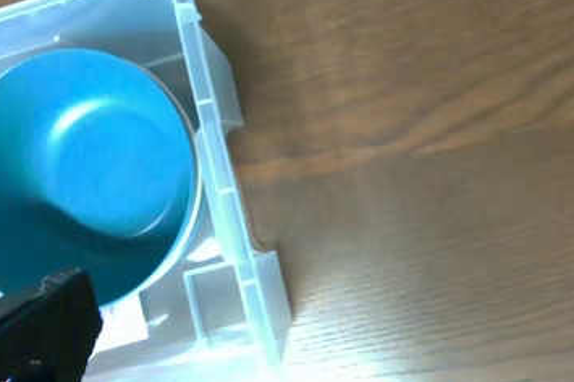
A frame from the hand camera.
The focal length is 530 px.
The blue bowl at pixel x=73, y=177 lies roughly 362 millimeters from the fingertips.
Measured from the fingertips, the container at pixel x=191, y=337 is 364 millimeters away.
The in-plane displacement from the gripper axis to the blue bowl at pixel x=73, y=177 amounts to 203 millimeters to the left and 129 millimeters down.
